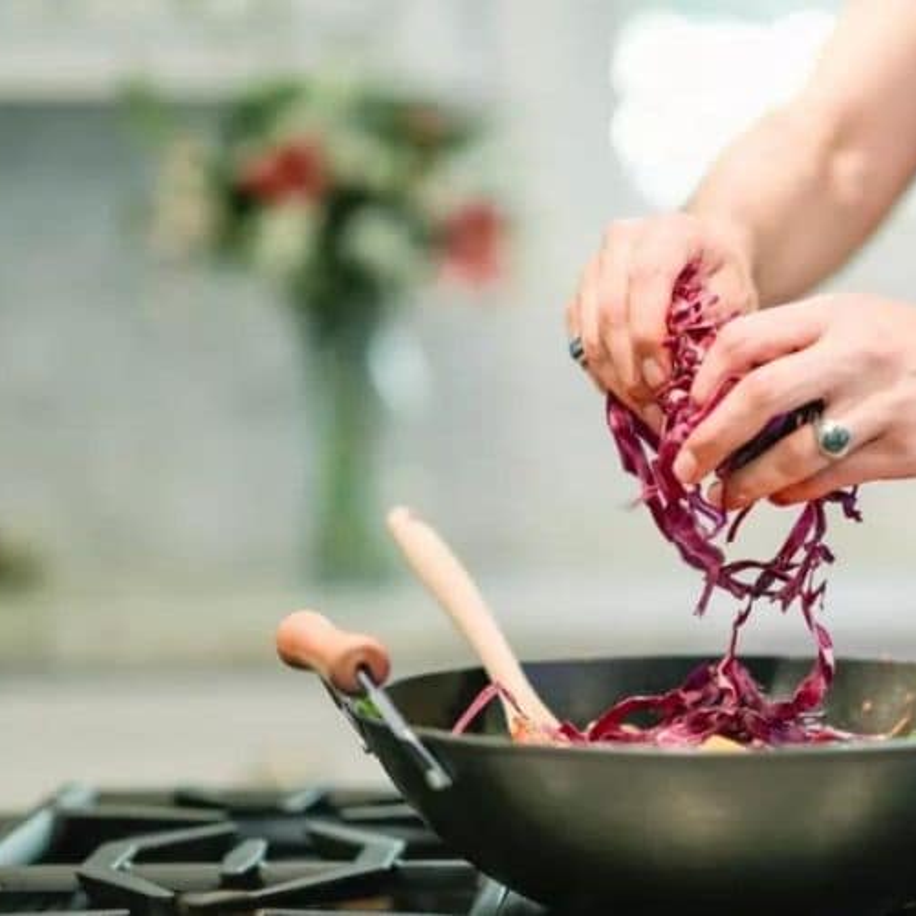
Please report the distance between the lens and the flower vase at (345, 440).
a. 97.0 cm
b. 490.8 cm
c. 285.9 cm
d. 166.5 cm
c.
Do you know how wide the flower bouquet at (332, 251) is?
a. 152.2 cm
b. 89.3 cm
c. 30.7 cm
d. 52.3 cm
c.
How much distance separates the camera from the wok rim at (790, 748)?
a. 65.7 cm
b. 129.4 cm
b.
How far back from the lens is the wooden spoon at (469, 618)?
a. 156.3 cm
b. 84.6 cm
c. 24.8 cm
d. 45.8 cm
a.
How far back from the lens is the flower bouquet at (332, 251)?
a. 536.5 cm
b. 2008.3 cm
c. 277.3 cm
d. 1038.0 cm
c.
